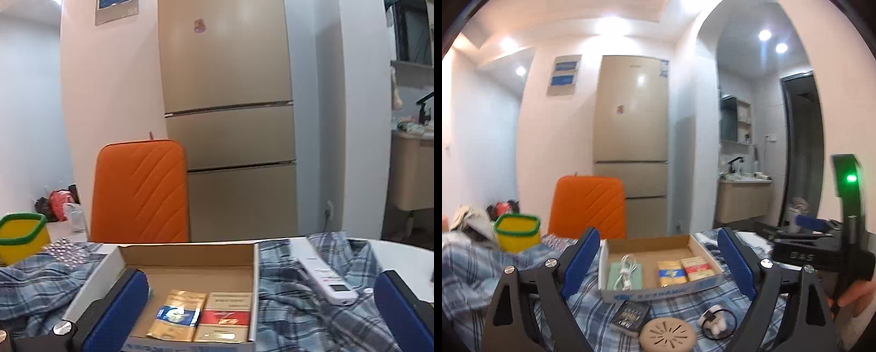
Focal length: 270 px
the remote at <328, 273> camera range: 32.5 centimetres.
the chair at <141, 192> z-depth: 71.1 centimetres.
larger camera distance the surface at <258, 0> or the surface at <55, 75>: The surface at <55, 75>.
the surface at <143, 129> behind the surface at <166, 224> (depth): 95.8 centimetres.
